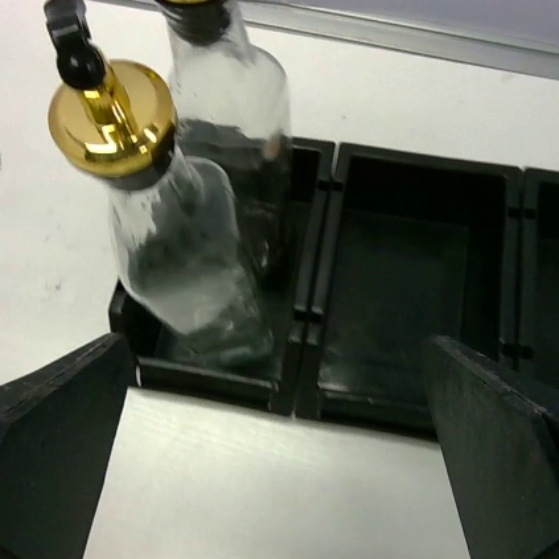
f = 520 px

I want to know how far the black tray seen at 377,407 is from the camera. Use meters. 0.326
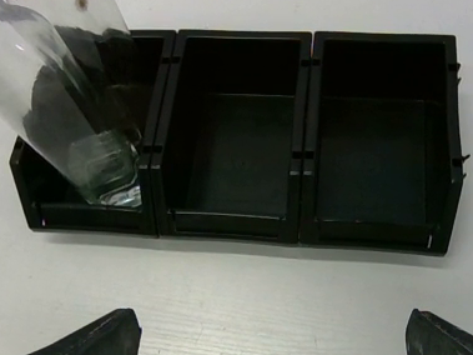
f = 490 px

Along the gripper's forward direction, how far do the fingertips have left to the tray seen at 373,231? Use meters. 0.192
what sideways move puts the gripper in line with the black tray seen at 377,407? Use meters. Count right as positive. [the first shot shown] 0.065
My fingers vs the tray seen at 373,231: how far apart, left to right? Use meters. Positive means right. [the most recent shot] 0.083
